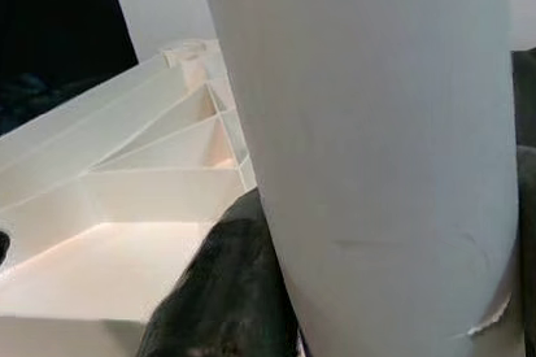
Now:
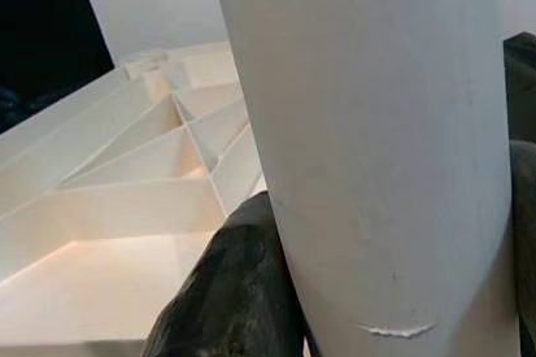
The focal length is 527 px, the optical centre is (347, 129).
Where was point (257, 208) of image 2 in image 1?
on the gripper
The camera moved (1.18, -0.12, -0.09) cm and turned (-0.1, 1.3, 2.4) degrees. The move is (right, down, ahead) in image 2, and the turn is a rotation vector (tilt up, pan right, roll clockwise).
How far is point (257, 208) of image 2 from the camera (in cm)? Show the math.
In image 1: it moves with the camera, so can't triangulate
Estimated depth ≈ 7.7 cm
